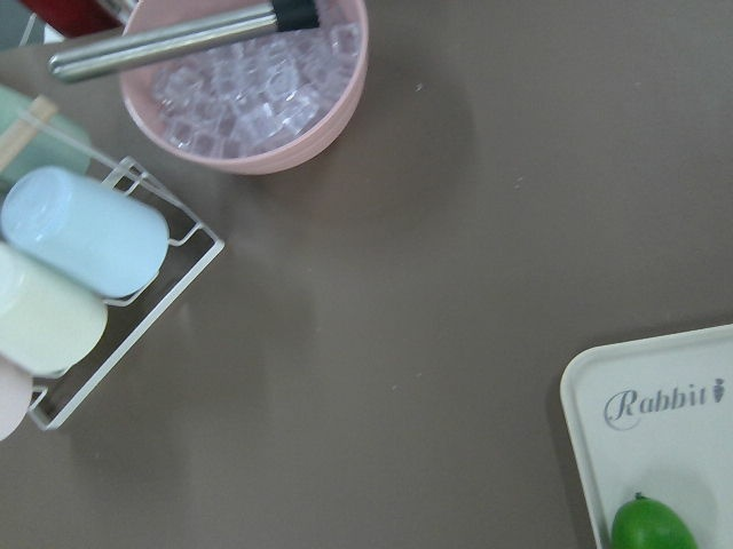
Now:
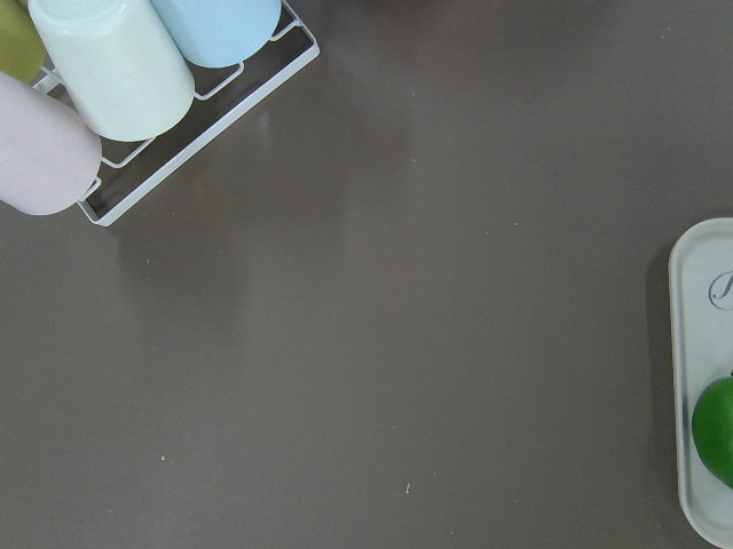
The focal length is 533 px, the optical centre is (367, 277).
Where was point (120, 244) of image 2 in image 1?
[72, 442]
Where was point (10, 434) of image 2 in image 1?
out of view
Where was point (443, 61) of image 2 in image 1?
[335, 235]
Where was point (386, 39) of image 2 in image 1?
[283, 223]
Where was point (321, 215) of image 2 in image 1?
[245, 391]
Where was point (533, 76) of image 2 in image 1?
[414, 237]
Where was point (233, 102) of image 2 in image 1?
[156, 299]
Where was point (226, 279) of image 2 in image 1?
[167, 465]
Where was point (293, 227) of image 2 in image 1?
[222, 406]
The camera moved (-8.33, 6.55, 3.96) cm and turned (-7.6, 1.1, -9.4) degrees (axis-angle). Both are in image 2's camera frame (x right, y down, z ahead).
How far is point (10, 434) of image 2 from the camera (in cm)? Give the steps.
In image 1: out of view, so can't triangulate
Estimated depth ≈ 42.4 cm
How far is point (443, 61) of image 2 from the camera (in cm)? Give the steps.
In image 1: (335, 235)
Lens distortion: small
Without the rotation = (335, 235) rotated by (7.6, -1.1, 9.4) degrees = (337, 157)
Parallax in x = 337 − 443 = -106 px
Pixels from centre = 337 − 367 = -30 px
Depth = (focal length × move right − pixels from centre × move ahead) ÷ parallax = (533 × (-8.33) − (-30) × 3.96) ÷ (-106) = (-4439.89 − (-118.8)) ÷ (-106) = -4321.09 ÷ (-106) = 40.8 cm
